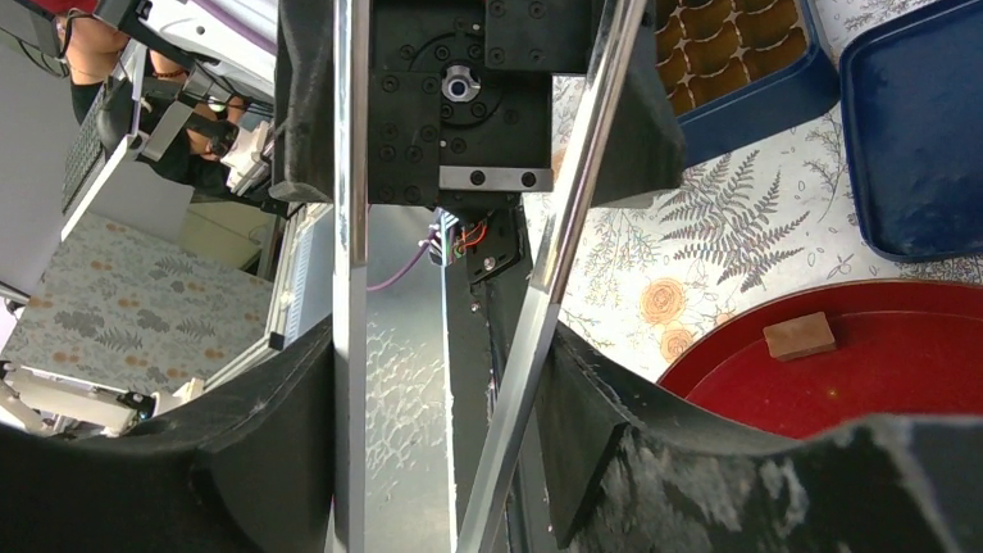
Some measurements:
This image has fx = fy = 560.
The gripper should line up with the tray at [913, 62]; which way should it move sideways?
right
The red plate at [905, 363] is the goal: which vertical direction on screen gets the tray at [913, 62] there?
down
Does the red plate at [905, 363] have to shift right or left so it's in the horizontal middle of the photo?
left
